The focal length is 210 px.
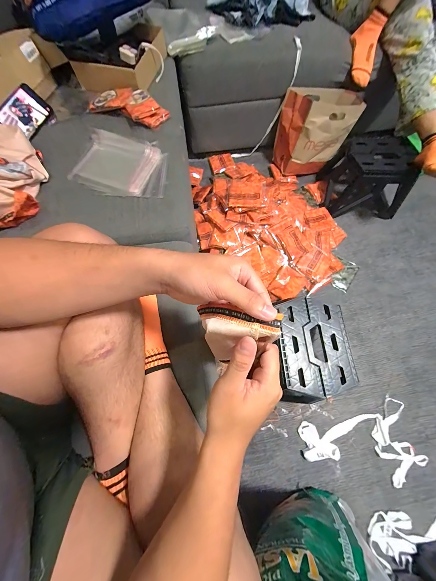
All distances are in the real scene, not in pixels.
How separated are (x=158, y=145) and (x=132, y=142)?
0.070 meters

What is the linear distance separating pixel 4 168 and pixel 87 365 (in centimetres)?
51.4

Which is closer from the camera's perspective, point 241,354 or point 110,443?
point 241,354

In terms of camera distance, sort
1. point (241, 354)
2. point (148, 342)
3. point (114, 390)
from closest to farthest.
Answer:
point (241, 354) < point (114, 390) < point (148, 342)

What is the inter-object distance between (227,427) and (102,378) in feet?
0.682

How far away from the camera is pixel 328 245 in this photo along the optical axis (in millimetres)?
931

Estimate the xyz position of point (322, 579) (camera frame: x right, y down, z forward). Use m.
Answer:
(0.154, 0.427, 0.316)

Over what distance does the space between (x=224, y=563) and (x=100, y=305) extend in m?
0.285

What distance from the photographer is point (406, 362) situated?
0.801m

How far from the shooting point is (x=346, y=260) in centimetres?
93.2

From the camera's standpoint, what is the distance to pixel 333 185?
3.548ft

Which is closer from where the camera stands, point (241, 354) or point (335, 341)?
point (241, 354)

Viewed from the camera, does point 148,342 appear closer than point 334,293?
Yes

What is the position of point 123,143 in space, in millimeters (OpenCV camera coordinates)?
(-263, -408, 595)

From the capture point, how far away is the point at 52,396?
332 mm

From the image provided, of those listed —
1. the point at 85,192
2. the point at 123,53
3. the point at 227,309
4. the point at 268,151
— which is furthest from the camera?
the point at 268,151

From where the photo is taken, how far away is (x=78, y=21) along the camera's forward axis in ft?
1.932

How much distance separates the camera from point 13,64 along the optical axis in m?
0.603

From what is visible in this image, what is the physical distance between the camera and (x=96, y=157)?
23.56 inches

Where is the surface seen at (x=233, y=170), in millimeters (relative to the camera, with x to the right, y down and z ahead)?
(77, -604, 1072)

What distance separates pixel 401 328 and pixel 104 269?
1.060 meters

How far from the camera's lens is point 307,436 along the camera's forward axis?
71.4 cm

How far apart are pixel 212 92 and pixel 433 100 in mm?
820
